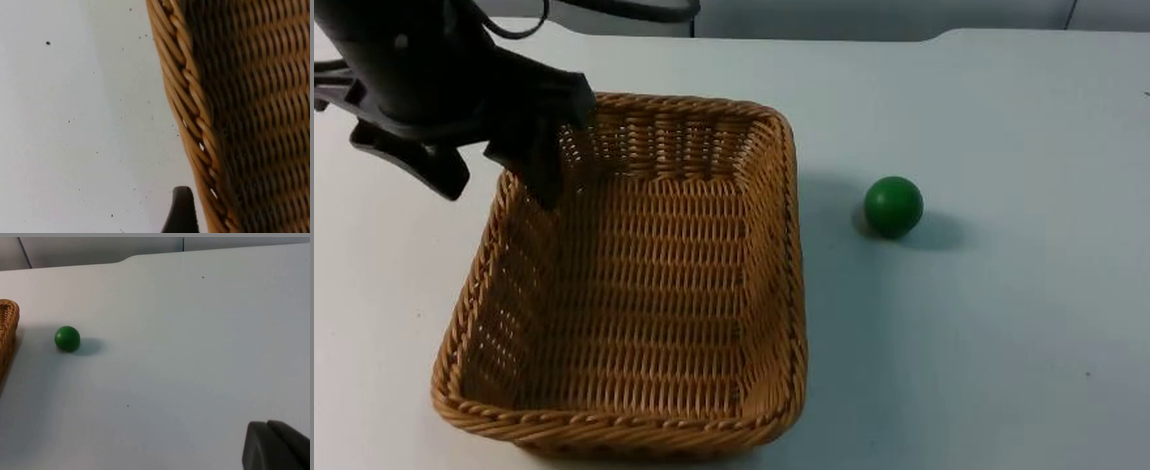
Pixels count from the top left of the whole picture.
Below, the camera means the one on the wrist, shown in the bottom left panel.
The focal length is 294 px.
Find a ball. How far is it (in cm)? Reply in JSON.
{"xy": [66, 338], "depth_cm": 50.3}
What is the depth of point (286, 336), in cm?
52.4
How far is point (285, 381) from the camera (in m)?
0.457
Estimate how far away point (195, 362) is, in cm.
49.4
